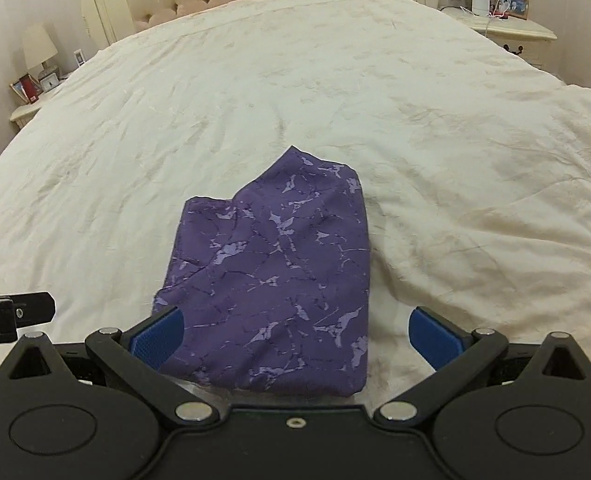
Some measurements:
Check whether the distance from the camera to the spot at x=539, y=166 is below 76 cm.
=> Yes.
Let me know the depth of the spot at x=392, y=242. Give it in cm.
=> Around 40.7 cm.
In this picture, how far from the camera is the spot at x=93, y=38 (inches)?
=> Around 52.6 in.
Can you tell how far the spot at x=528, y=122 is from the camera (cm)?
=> Around 46.5 cm.
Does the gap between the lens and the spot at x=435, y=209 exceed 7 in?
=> Yes.
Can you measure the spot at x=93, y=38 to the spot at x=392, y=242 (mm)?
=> Around 1815 mm.
